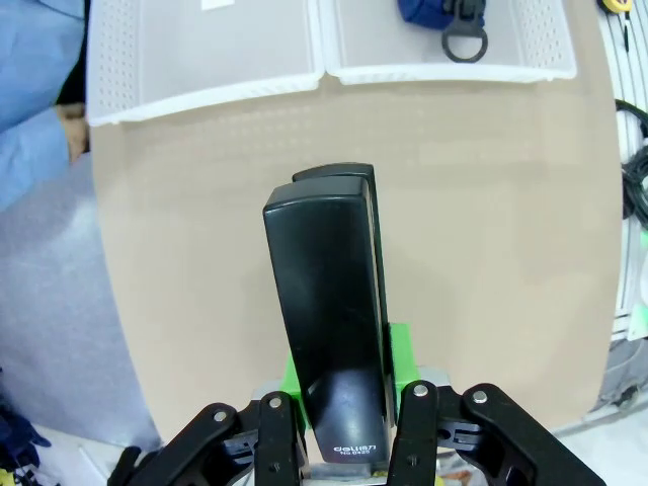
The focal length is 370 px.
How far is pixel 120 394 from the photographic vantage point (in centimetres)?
150.3

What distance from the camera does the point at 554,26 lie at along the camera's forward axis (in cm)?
23.6

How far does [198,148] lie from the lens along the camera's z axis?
339mm

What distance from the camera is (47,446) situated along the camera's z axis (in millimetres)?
1677

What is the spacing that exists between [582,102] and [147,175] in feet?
1.548

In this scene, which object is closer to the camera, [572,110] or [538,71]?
[538,71]

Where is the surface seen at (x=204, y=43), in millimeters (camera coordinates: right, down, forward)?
(-123, -207, 315)

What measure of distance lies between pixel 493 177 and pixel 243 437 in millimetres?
326

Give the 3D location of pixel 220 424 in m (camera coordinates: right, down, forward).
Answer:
(-0.030, 0.050, 0.093)

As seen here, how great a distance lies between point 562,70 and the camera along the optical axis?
0.798 feet

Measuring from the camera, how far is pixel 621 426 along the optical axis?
43.47 inches

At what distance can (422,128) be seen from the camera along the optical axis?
0.324 meters

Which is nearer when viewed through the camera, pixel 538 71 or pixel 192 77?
pixel 538 71

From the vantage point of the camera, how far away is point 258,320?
372 millimetres

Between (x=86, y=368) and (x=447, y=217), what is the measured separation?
1854mm

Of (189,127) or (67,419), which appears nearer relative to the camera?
(189,127)

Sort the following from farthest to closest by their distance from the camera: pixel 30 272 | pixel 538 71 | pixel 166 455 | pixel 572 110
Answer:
pixel 30 272 > pixel 572 110 > pixel 538 71 > pixel 166 455

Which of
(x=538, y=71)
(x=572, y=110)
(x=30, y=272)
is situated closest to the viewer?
(x=538, y=71)

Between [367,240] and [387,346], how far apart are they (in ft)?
0.184

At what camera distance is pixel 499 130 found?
0.320m

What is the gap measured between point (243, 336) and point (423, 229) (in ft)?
0.709

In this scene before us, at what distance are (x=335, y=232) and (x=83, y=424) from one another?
2.272 meters

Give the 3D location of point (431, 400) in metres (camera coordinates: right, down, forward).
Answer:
(0.030, 0.044, 0.097)
